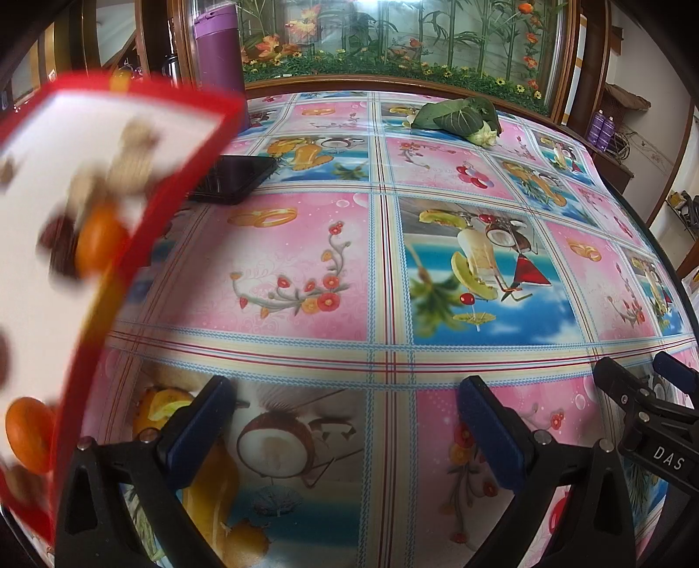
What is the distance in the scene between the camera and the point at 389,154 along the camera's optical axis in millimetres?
248

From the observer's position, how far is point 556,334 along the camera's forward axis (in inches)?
4.90

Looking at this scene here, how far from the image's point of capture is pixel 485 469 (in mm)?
87

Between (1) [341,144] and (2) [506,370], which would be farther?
(1) [341,144]

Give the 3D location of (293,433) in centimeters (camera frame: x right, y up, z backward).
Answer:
(-2.1, -5.4, -9.9)

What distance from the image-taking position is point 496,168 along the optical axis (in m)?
0.25

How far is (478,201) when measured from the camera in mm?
199

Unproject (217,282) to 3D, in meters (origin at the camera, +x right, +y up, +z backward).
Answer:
(-0.076, 0.011, -0.146)

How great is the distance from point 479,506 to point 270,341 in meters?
0.12

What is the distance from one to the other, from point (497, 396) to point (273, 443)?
103 millimetres

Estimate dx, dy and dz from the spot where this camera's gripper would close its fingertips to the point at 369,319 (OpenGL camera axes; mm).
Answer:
(12, 26, -2)

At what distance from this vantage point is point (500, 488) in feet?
0.26

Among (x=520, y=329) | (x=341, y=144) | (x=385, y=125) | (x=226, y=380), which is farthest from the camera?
(x=385, y=125)

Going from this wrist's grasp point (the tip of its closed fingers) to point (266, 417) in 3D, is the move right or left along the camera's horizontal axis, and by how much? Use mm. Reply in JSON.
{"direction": "left", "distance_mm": 33}

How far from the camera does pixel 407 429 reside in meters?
0.10

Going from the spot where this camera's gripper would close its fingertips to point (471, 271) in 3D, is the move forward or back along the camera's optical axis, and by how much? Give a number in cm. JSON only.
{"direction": "forward", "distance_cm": 2.2}

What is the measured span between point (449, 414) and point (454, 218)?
0.14 m

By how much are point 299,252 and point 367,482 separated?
0.422ft

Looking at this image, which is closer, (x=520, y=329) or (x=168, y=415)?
(x=168, y=415)

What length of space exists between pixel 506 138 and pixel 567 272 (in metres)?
0.31

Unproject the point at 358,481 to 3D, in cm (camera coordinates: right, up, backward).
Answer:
(0.5, -7.0, -8.7)

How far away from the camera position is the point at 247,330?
0.13 metres

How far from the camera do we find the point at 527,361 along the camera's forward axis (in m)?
0.12

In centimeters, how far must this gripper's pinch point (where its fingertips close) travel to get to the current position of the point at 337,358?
1.4

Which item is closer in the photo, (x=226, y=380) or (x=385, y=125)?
(x=226, y=380)

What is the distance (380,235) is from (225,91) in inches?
12.77

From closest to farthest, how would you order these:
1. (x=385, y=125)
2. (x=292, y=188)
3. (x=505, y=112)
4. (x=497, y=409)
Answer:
(x=497, y=409)
(x=292, y=188)
(x=385, y=125)
(x=505, y=112)
